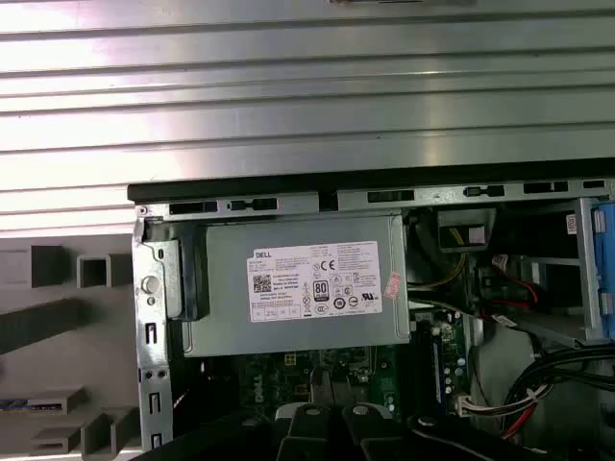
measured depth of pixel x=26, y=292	0.370 metres.
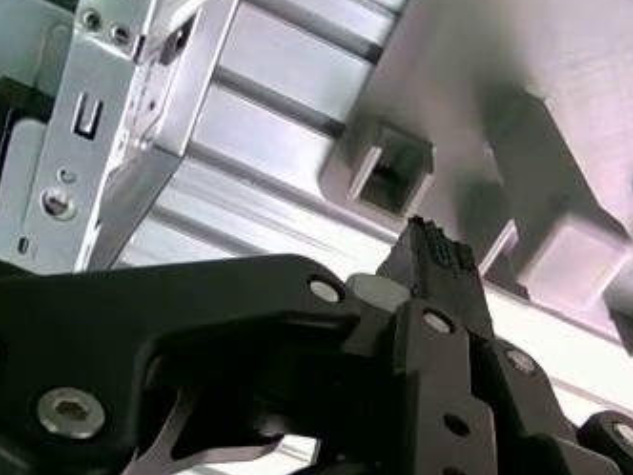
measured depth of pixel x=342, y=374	0.114 metres.
